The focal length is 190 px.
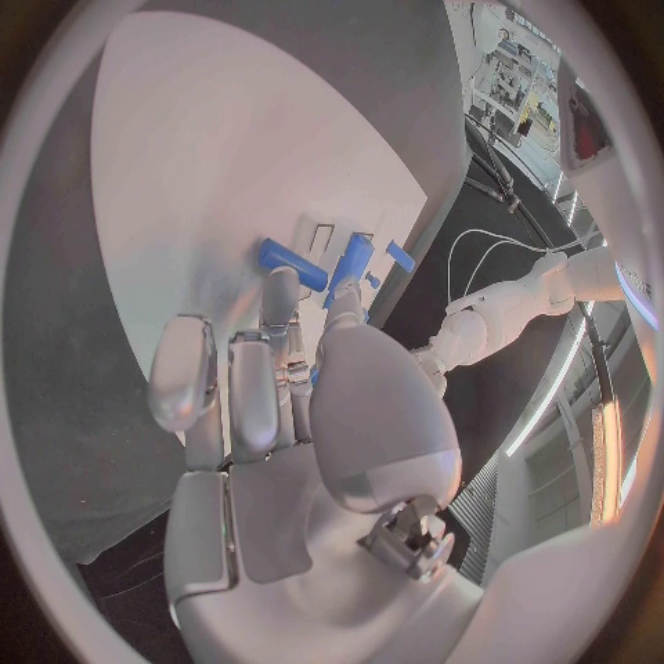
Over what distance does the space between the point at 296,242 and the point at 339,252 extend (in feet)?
0.15

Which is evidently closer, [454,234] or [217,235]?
[217,235]

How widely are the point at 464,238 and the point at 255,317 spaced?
2.442ft

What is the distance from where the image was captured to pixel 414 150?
16.1 cm

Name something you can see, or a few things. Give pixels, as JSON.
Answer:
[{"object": "cylinder", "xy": [292, 262]}]

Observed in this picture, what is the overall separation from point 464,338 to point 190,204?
43.1 centimetres

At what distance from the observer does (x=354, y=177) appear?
127 millimetres

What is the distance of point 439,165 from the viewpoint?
0.774 feet

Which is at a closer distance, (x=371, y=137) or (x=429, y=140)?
(x=371, y=137)

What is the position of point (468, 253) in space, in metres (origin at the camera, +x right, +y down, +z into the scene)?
(0.522, -0.227, 0.545)

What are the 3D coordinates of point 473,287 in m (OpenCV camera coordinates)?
(0.546, -0.130, 0.555)

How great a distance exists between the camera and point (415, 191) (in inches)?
8.91

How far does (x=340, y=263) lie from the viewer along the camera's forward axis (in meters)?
0.15

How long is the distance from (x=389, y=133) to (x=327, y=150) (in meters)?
0.08

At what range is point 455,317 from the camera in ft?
1.11

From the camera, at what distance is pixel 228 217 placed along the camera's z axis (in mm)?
79

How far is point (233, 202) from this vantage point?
7.6 centimetres

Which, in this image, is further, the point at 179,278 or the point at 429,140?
the point at 429,140
